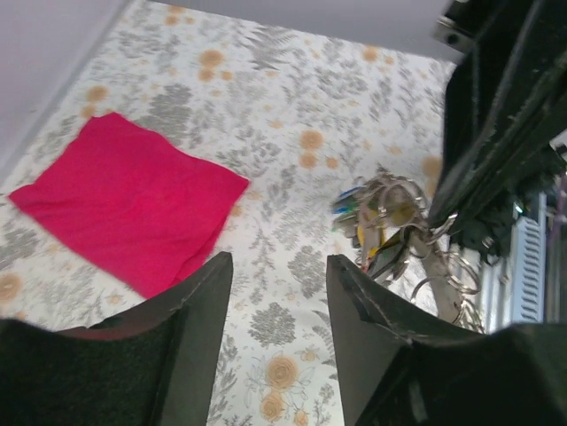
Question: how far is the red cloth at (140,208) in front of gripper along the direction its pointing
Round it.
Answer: about 26 cm

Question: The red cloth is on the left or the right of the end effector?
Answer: left

